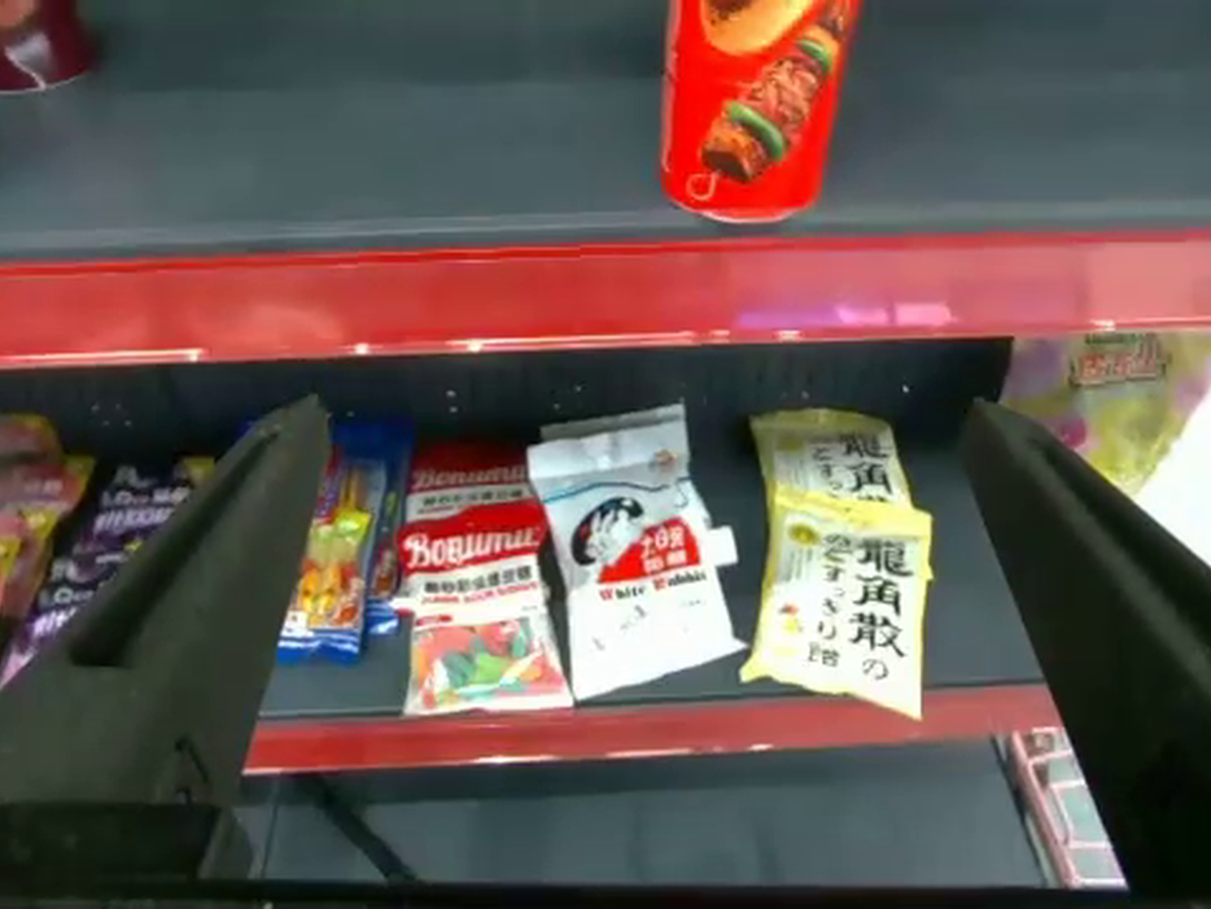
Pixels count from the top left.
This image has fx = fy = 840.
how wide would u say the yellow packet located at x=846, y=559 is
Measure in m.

The yellow packet located at x=846, y=559: about 0.122 meters.

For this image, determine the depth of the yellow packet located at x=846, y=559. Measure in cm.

Roughly 69.4 centimeters.

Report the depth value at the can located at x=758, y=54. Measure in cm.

Estimated at 27.8 centimeters.

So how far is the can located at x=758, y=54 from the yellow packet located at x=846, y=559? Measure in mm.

Close to 497 millimeters.

